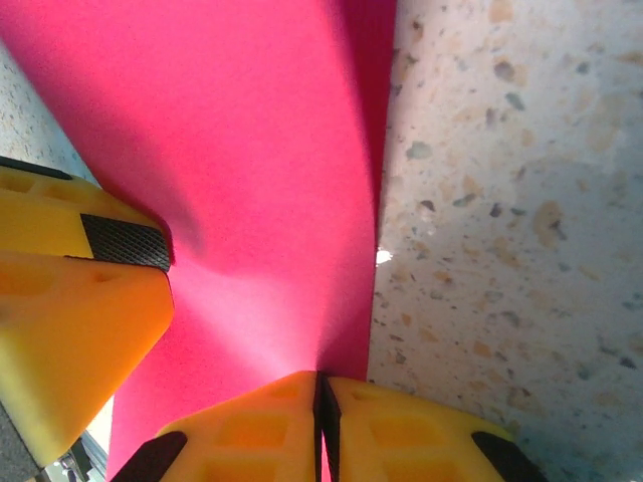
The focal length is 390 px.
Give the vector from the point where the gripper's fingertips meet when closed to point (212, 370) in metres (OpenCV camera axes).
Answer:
(-0.037, 0.006, 0.033)

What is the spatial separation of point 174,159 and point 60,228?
38mm

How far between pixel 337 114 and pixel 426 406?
0.174 ft

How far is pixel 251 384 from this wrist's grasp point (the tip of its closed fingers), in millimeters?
31

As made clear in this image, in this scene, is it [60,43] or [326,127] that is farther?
[60,43]

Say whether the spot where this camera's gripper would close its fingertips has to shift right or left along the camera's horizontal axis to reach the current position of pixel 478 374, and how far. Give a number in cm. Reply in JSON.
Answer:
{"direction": "right", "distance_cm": 2.4}

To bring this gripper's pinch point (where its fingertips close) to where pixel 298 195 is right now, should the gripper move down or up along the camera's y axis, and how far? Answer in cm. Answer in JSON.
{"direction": "up", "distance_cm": 4.4}

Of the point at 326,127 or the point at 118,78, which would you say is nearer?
the point at 326,127

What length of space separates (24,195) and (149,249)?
1.29 inches

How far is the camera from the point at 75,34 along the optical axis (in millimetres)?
105

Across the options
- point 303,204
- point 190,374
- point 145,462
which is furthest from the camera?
point 190,374

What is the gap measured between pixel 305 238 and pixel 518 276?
39 mm

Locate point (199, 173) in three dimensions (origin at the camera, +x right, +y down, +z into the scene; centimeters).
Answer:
(-2.9, -1.7, 9.3)

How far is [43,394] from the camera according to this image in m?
0.070

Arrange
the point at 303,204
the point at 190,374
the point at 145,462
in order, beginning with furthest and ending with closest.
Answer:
1. the point at 190,374
2. the point at 303,204
3. the point at 145,462

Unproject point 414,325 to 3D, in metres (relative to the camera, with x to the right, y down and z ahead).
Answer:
(0.016, 0.014, 0.069)

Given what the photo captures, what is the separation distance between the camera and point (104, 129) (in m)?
0.114

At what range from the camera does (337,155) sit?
0.066 metres

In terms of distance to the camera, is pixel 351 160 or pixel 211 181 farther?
pixel 211 181

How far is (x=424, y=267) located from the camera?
6.4cm

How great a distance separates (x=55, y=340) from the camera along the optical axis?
70mm

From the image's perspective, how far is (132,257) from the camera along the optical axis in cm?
11.4

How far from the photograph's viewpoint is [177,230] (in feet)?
0.356

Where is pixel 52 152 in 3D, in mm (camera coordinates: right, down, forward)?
(-102, -35, 147)

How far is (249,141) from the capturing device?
78 mm

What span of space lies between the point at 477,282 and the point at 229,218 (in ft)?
0.187
